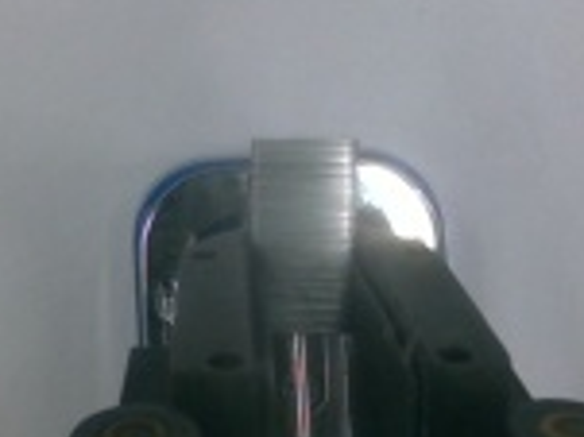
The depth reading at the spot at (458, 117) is 168 mm.
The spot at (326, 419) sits 102 mm from the camera.
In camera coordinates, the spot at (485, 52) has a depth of 169 mm.
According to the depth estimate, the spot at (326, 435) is 102 mm from the camera.
